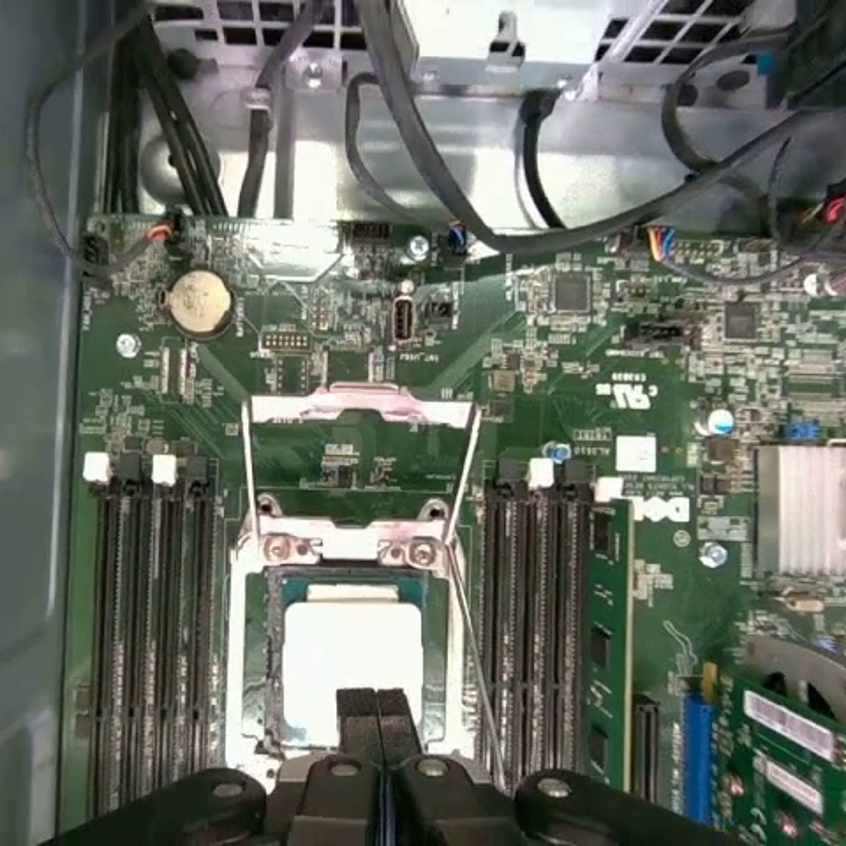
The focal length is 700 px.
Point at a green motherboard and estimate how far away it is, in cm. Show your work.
Position in the image: (342, 423)
Edge pixels: (73, 523), (761, 535)
Size in pixels = √((761 - 73)² + (535 - 523)²) = 688 px
Actual size ≈ 22.6 cm
Distance from the camera = focal length · actual size / size in pixels = 700 · 22.6 / 688 = 23.0 cm
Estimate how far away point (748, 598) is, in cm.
22.9
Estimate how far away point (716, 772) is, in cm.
21.2
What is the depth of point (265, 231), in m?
0.23
